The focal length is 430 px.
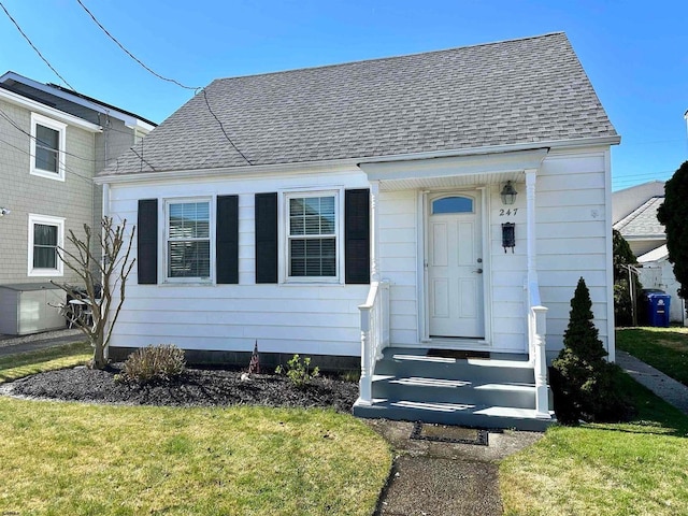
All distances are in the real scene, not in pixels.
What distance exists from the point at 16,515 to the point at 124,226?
5103mm

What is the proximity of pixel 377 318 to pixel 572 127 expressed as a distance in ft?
11.7

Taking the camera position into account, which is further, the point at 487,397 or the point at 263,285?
the point at 263,285

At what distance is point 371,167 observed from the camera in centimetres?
560

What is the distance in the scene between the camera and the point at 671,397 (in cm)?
542

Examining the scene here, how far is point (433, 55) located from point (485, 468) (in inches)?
301

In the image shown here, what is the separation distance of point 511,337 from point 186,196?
5.44m

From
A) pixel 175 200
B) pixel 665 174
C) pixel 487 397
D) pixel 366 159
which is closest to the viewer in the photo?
pixel 487 397

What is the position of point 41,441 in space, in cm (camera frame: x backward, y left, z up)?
(-399, 279, -169)

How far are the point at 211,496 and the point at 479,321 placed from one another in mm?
4210

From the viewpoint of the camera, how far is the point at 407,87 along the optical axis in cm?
779

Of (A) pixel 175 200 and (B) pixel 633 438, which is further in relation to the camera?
(A) pixel 175 200

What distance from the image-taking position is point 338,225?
21.2 ft

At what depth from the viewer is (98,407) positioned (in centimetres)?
501

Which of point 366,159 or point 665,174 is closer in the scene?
point 366,159

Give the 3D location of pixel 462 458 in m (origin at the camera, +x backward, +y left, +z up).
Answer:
(-3.70, -1.02, -1.71)

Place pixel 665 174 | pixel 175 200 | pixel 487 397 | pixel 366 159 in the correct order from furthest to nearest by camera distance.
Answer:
pixel 665 174 > pixel 175 200 > pixel 366 159 > pixel 487 397

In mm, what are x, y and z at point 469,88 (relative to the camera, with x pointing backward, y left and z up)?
(-7203, -2084, 2817)

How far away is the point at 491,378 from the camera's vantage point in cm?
505

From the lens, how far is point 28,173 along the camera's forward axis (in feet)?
37.2

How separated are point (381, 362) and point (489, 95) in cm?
454

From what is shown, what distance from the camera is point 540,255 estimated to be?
5.65 meters

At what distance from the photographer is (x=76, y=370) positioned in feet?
21.8
